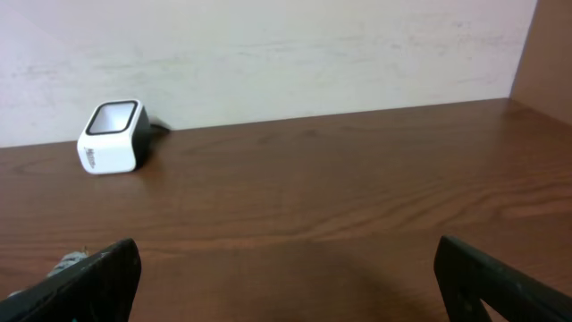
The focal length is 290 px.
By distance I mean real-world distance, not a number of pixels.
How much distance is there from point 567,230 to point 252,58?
0.488 m

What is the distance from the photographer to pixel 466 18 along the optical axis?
510 mm

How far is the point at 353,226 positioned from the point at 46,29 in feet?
1.924

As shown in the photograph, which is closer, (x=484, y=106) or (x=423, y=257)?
(x=423, y=257)

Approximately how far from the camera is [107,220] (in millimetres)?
369

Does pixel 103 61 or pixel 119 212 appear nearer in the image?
pixel 119 212

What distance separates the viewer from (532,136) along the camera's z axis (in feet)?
1.477

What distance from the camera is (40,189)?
0.443m

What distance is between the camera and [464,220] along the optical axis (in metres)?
0.316

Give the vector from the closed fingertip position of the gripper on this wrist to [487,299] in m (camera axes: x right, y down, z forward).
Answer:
(0.052, 0.000, -0.022)

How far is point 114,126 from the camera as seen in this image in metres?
0.459

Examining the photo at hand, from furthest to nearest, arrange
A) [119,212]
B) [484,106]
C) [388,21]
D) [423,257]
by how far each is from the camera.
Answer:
[484,106] > [388,21] > [119,212] > [423,257]

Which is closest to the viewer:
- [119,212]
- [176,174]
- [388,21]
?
[119,212]

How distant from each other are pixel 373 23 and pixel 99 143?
0.492 metres

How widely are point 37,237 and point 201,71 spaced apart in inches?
13.78

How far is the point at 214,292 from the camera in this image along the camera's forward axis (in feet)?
0.881

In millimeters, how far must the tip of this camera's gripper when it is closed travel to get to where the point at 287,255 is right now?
212

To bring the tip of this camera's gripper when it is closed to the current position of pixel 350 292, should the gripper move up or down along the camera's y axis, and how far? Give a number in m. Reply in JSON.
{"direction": "down", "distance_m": 0.082}

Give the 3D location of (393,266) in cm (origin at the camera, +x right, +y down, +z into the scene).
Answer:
(10.5, 10.1, 27.5)

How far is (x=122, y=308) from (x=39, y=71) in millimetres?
620

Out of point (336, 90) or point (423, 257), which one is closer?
point (423, 257)

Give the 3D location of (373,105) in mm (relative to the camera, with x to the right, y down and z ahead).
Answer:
(180, -108, 582)

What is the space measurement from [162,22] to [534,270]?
59.3 cm

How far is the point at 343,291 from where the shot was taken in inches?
10.13

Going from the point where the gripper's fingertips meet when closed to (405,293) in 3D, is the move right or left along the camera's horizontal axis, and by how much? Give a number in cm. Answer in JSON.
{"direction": "right", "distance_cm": 10.6}

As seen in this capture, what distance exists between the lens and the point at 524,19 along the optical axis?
1.690ft

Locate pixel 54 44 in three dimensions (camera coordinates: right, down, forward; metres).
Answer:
(-0.396, -0.200, 0.498)
